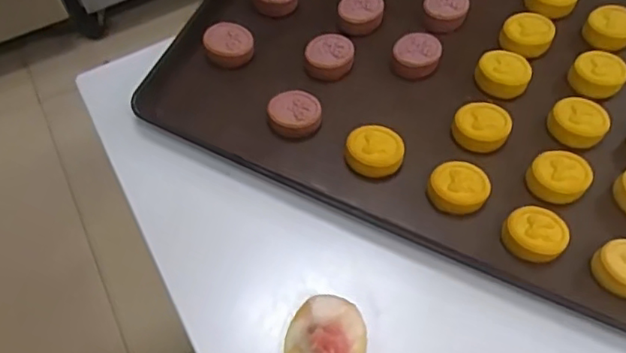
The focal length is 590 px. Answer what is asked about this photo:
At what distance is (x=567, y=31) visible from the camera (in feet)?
2.078

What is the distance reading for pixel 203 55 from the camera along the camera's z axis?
1.997ft

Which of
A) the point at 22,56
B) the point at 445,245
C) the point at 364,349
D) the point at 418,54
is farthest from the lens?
the point at 22,56

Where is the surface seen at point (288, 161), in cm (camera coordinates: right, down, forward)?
(-2.3, -1.4, 56.6)

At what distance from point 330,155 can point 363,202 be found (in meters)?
0.058

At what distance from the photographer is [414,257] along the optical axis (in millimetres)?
519

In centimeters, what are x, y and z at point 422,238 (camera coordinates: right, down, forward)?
(9.8, 5.6, 52.9)

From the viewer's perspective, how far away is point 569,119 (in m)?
0.559

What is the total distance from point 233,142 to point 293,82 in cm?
9.5

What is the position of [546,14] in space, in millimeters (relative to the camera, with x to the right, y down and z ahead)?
(250, -173, 632)

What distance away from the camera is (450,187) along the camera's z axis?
1.712ft

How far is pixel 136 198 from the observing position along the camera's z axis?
0.528 m

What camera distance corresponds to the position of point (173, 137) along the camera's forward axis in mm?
562

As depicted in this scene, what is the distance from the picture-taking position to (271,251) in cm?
52.3

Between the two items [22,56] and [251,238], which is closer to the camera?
[251,238]

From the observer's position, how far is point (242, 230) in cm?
53.1

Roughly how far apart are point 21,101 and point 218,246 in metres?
1.250

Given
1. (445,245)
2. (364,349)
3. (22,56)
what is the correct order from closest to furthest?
(364,349) < (445,245) < (22,56)

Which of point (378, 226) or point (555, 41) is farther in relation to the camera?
point (555, 41)

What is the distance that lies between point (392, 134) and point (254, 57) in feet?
0.571

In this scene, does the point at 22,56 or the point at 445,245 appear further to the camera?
the point at 22,56

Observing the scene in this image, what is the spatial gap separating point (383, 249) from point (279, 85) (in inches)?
8.15

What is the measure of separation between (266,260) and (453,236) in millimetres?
169
